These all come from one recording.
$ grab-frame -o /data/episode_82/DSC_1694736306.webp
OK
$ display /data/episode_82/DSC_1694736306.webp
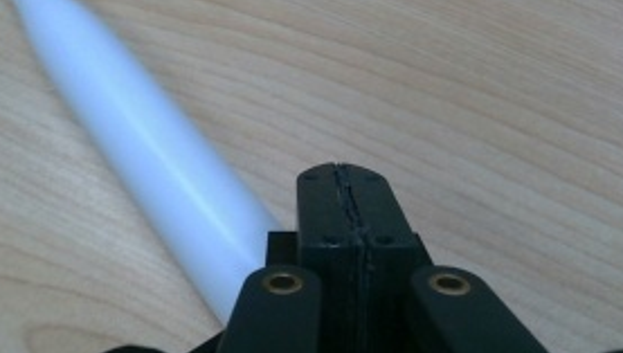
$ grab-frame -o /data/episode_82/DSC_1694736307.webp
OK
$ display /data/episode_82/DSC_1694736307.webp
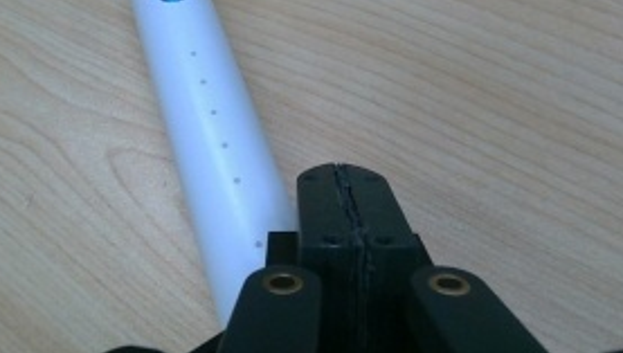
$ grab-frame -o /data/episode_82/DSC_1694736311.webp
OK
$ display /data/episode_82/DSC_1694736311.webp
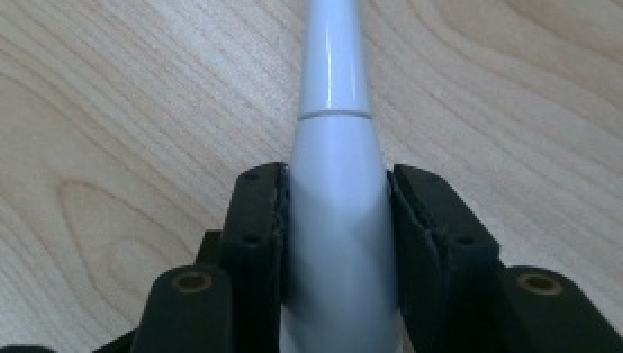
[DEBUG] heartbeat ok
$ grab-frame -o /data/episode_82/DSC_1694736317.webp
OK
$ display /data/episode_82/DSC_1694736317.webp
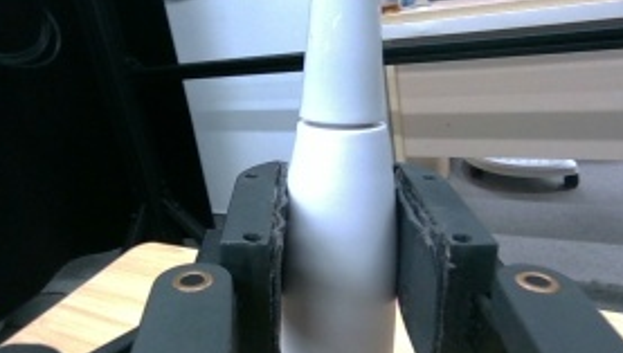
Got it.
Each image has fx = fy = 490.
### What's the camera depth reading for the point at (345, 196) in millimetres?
It's about 90 millimetres away.

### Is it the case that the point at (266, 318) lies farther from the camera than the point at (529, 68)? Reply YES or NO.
NO.

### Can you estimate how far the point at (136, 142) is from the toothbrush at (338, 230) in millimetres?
Straight line: 1402 millimetres.

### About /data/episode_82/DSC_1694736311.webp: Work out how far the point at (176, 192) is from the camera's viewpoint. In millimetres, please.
It's roughly 116 millimetres from the lens.

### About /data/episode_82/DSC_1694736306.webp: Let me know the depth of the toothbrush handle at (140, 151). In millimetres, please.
Roughly 133 millimetres from the viewpoint.

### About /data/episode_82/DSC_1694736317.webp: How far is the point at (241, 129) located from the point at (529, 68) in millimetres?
I get 861 millimetres.

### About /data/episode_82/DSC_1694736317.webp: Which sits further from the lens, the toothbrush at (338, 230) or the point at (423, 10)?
The point at (423, 10) lies farther out.

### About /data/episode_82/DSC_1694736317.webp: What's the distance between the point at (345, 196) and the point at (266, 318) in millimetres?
I get 26 millimetres.

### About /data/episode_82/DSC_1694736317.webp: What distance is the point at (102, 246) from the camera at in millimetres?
Maybe 1399 millimetres.

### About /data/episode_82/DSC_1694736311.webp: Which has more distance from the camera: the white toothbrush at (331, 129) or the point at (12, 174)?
The point at (12, 174) is further away.

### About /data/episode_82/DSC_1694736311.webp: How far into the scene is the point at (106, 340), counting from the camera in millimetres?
Its depth is about 111 millimetres.

